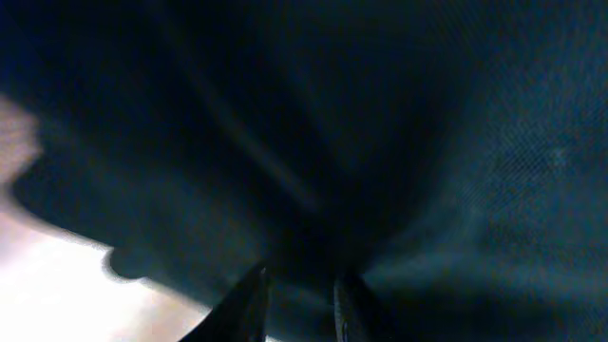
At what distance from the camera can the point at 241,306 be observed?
6.7 cm

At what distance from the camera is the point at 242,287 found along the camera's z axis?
7.6 cm

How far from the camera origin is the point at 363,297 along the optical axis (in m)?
0.071

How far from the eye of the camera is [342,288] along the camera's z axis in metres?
0.081
